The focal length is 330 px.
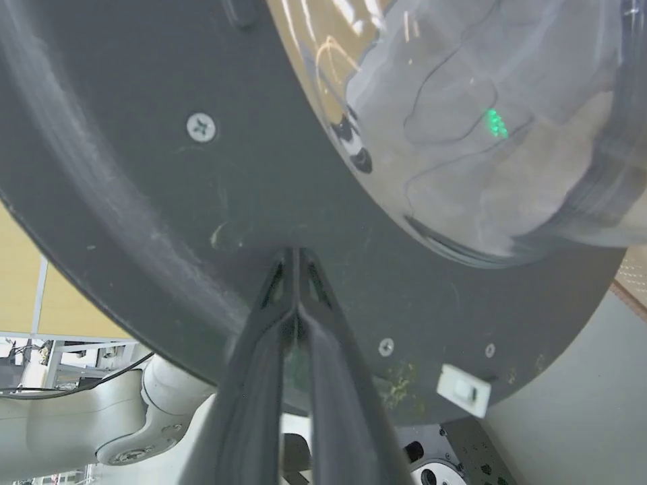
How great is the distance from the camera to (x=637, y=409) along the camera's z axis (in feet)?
1.45

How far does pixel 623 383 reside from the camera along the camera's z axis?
1.509 feet

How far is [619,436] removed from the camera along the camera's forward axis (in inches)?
17.42

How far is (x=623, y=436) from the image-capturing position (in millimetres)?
441

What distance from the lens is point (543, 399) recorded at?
509 millimetres

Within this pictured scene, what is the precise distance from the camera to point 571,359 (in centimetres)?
51.0

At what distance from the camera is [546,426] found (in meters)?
0.49

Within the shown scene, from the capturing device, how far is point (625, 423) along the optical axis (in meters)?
0.45

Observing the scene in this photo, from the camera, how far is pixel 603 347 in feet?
1.59
